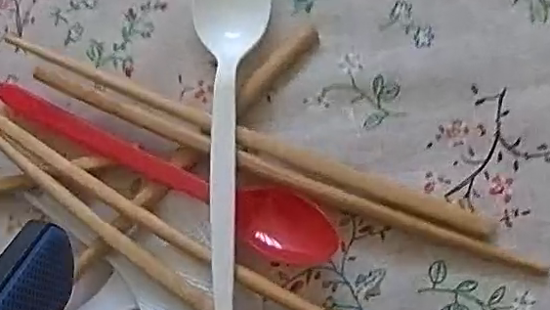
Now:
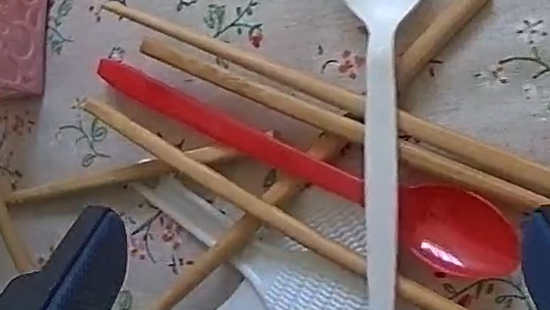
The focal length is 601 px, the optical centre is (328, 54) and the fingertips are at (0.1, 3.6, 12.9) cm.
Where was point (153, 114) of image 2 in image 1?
[40, 130]
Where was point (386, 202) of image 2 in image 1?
[226, 202]
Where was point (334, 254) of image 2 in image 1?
[189, 247]
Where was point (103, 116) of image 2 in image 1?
out of view
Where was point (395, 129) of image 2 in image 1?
[234, 141]
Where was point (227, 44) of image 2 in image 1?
[104, 73]
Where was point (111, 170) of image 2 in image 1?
[2, 179]
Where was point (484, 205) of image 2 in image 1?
[308, 205]
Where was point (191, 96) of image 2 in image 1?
[73, 115]
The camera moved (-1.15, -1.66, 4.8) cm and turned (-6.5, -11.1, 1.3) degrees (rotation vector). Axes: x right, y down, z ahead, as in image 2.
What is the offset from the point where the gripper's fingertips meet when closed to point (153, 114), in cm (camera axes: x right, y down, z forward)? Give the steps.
In image 1: (40, 130)
Lens distortion: too large to triangulate
Estimated depth ~ 24.8 cm
Right of the camera ~ -7.5 cm
Down from the camera ~ 2.5 cm
Offset = (right, down, depth) - fingertips = (-7.5, 2.5, 24.8) - (0.1, 3.6, 12.9) = (-7.6, -1.1, 11.9) cm
Between the fingers? no
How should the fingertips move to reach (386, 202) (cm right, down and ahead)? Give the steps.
In image 1: (226, 202)
Lens distortion: small
Without the rotation = (226, 202) rotated by (6.5, 11.1, -1.3) degrees = (347, 131)
Parallax in y = 131 - 202 = -71 px
Pixels from centre = 131 - 54 = 77 px
Depth = (focal length * move down - pixels from centre * move ahead) / parallax = (601 * (-1.66) - 77 * 4.8) / (-71) = (-997.66 - 369.6) / (-71) = -1367.26 / (-71) = 19.3 cm
Right of the camera ~ 1.9 cm
Down from the camera ~ 4.9 cm
Offset = (right, down, depth) - fingertips = (1.9, 4.9, 19.3) - (0.1, 3.6, 12.9) = (1.8, 1.3, 6.4) cm
Between the fingers? no
